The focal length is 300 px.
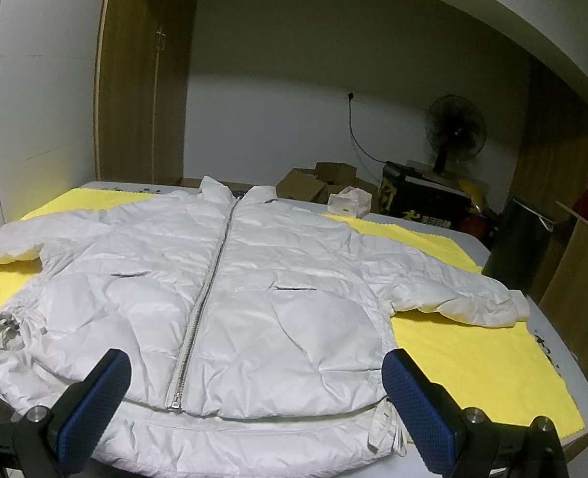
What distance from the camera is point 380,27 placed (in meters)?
1.661

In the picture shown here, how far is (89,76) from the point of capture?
0.766 m

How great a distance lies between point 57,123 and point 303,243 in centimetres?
84.6

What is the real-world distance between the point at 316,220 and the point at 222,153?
1.580 metres

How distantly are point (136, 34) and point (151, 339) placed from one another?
4.528 feet

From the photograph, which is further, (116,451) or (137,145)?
(137,145)

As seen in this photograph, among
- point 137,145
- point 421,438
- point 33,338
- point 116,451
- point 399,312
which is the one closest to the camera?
point 421,438

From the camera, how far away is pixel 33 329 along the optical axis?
25.0cm

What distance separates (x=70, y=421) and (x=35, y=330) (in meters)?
0.329

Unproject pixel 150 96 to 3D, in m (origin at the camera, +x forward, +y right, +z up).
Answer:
(1.317, -0.730, 0.776)

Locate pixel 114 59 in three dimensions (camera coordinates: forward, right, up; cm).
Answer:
(89.1, -69.5, 76.5)

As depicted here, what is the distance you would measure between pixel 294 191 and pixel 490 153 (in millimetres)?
1722

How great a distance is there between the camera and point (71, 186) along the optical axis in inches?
32.03

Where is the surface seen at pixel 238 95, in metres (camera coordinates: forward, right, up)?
(1.902, -0.360, 1.018)

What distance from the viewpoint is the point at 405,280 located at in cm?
50.0

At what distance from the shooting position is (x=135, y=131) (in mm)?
1245

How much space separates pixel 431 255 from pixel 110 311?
0.730m

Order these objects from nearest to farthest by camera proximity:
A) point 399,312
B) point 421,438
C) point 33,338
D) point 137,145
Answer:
point 421,438 < point 33,338 < point 399,312 < point 137,145

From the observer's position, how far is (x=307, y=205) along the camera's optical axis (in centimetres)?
90.9

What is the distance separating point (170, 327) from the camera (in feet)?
1.078

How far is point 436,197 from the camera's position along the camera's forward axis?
1.747m

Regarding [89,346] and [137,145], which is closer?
[89,346]

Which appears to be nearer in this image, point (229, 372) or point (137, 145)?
point (229, 372)
